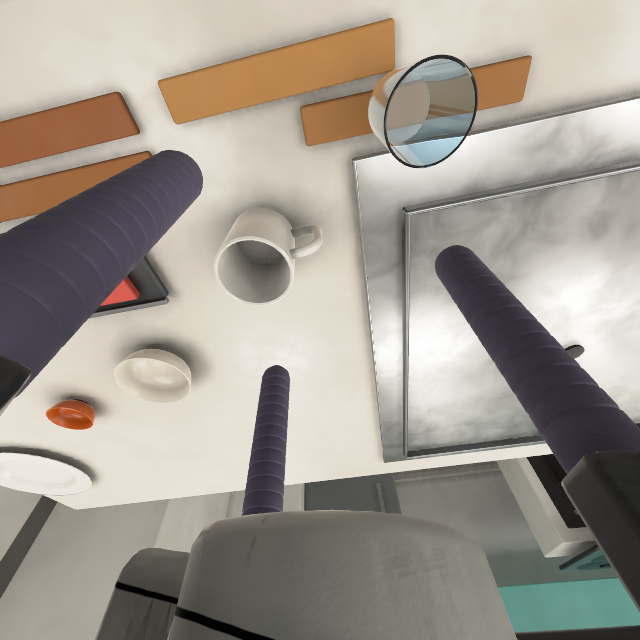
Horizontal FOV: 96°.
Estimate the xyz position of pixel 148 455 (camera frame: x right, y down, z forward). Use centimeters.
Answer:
(-44.1, 34.8, 73.6)

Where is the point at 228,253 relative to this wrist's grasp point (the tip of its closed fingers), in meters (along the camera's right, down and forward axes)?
(-0.102, -0.060, 0.198)

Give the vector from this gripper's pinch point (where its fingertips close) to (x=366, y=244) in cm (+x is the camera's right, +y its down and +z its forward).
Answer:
(6.6, -8.0, 23.3)

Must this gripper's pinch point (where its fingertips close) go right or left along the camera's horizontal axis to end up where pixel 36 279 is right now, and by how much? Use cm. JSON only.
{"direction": "left", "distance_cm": 3.4}

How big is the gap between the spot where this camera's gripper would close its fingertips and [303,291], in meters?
0.292

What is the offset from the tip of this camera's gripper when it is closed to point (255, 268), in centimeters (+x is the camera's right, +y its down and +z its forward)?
(-8.0, -5.0, 24.0)

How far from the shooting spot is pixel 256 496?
0.118 metres

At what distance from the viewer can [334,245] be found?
385 millimetres

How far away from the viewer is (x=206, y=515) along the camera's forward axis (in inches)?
78.57

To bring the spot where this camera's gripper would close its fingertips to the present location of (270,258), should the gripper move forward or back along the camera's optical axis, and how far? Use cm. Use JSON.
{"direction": "forward", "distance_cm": 24.7}

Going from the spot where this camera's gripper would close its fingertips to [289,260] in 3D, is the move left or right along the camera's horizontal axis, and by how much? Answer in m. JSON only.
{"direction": "left", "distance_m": 0.025}

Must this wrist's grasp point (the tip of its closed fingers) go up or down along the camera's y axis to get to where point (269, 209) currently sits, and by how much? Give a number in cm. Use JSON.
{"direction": "up", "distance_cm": 11.5}

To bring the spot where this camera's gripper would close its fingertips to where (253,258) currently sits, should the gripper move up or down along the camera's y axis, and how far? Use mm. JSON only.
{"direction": "up", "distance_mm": 65}

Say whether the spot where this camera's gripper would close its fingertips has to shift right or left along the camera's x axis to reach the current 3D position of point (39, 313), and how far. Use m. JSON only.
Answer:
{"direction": "left", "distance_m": 0.033}

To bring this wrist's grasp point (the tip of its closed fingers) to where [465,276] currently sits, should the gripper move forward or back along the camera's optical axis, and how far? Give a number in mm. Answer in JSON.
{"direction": "back", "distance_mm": 32}

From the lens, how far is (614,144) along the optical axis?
12.17 inches

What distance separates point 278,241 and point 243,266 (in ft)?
0.309

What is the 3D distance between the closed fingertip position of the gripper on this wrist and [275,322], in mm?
335

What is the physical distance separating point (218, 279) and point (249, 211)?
0.095 metres

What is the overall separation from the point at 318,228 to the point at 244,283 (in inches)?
4.32
